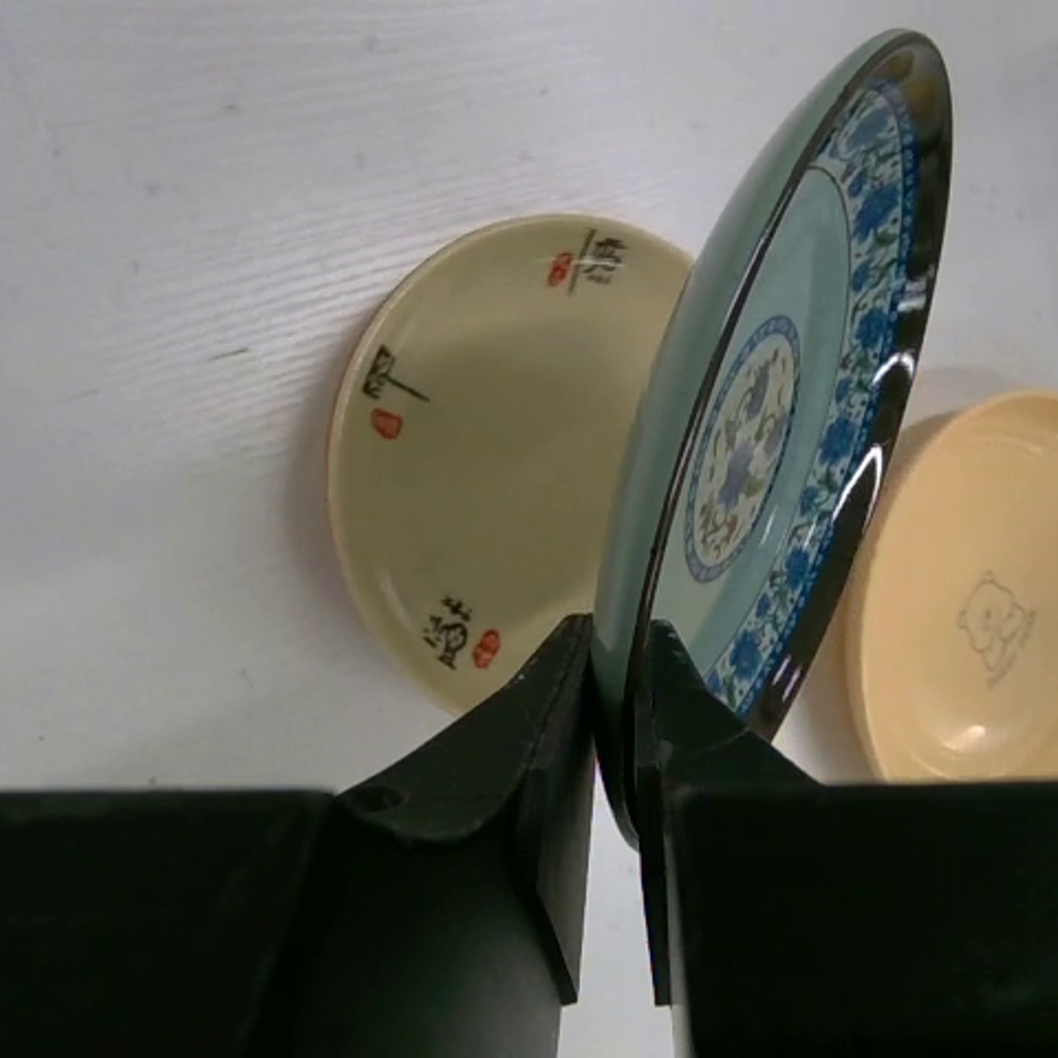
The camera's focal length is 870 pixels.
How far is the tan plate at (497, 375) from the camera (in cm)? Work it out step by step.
Actual size ≈ 12.6 cm
Edges: (415, 671), (547, 216)
Apparent size = √((547 - 415)² + (671 - 216)²) = 474 px
Depth = focal length · actual size / apparent size = 870 · 12.6 / 474 = 23.1 cm
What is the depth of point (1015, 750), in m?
0.378
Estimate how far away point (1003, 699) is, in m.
0.375
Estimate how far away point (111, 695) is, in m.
0.213
